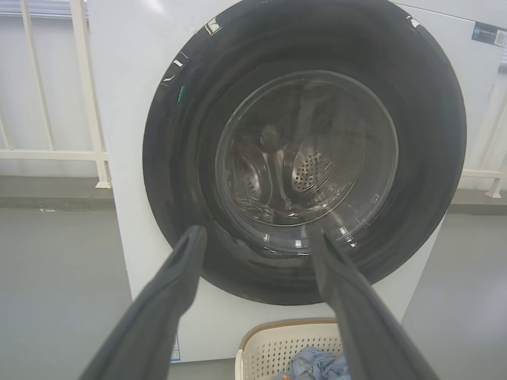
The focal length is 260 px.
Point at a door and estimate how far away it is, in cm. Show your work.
Position in the image: (434, 131)
Edge pixels: (142, 152), (464, 152)
Size in pixels = 464 - 142 = 322 px
Physical size: about 46.7 cm
Depth = focal length * physical size / size in pixels = 260 * 46.7 / 322 = 37.7 cm
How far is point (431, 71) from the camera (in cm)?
34.0
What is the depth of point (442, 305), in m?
0.815
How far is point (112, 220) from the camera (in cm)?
110.3
